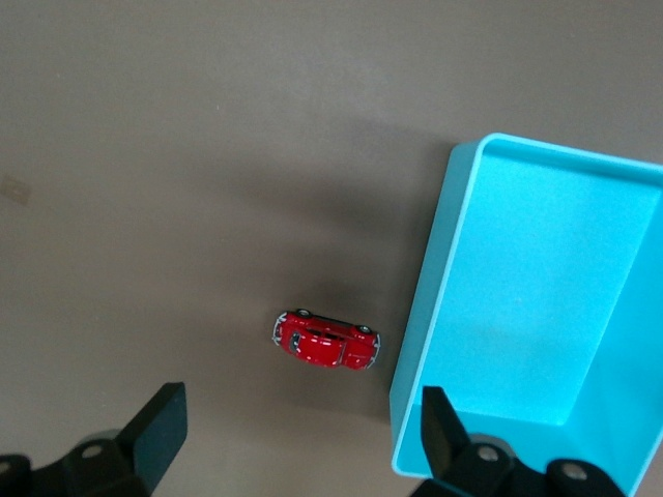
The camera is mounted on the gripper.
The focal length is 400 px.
> Guess how far the toy near (x=321, y=341) is from the lens. Use mm.
~412 mm.
> I'm curious how wide the toy near (x=321, y=341) is. Use mm.
~50 mm.
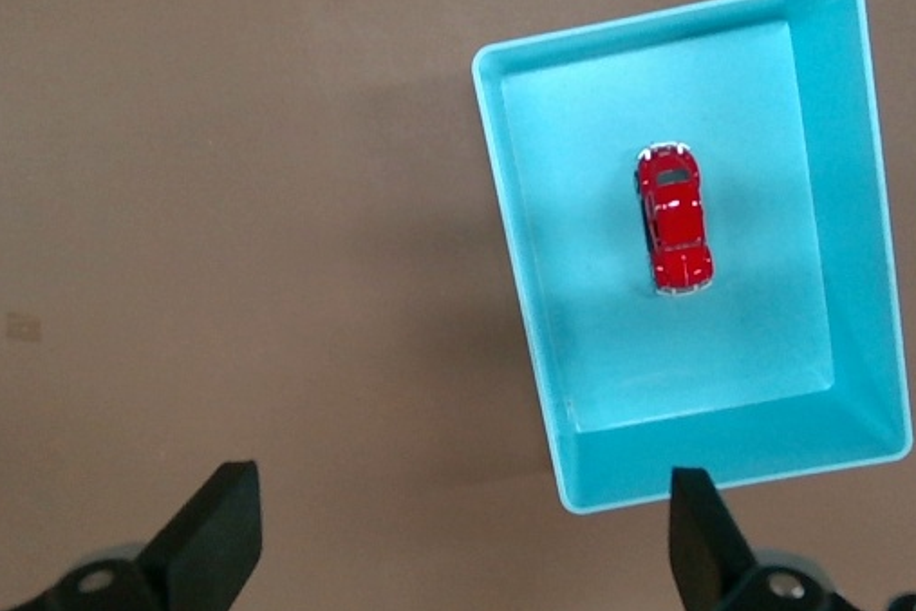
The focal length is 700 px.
> Guess how far the toy near (x=667, y=178) is from the lens. Use mm.
~507 mm.
